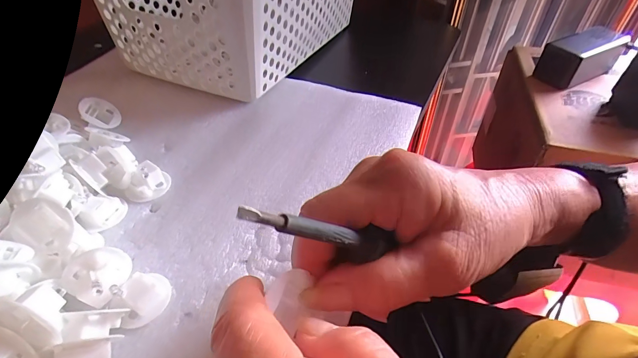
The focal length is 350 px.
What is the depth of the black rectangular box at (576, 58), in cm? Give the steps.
Edges: (532, 74), (631, 39)
True size: about 14.8 cm
Apparent size = sqrt((631 - 532)^2 + (74 - 39)^2) = 105 px
Depth = focal length * true size / apparent size = 350 * 14.8 / 105 = 49.3 cm
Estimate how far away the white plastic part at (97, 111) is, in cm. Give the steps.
Edges: (78, 104), (121, 121)
True size: about 4.2 cm
Apparent size = sqrt((121 - 78)^2 + (121 - 104)^2) = 46 px
Depth = focal length * true size / apparent size = 350 * 4.2 / 46 = 32.0 cm
